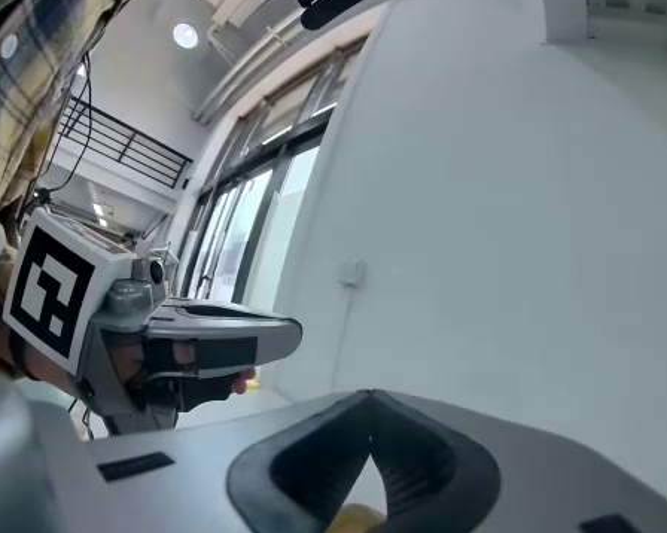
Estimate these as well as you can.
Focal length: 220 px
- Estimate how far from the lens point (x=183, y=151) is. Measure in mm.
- Maybe 3625 mm.
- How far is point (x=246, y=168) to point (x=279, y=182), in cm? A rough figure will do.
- ~83 cm
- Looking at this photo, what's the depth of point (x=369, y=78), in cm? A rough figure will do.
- About 115 cm.
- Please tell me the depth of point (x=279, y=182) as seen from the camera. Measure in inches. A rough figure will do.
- Its depth is about 77 in.
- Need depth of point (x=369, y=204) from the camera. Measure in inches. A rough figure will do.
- That's 32 in.
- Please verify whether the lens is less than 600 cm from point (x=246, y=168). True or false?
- true
